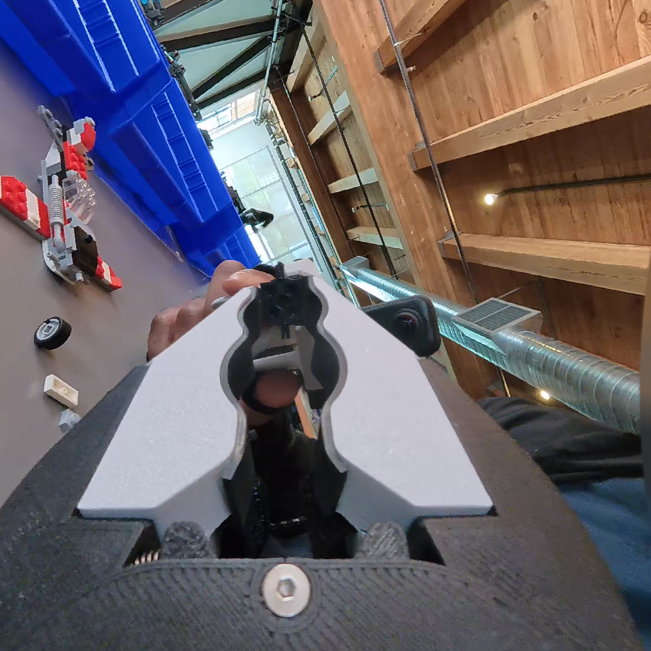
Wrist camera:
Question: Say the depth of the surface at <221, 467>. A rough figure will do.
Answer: 7 centimetres

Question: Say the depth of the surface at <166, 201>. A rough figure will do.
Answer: 47 centimetres

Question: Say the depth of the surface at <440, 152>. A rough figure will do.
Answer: 437 centimetres

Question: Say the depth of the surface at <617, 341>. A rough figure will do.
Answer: 384 centimetres

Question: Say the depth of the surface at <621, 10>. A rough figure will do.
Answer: 254 centimetres

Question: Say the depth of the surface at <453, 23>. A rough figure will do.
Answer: 378 centimetres

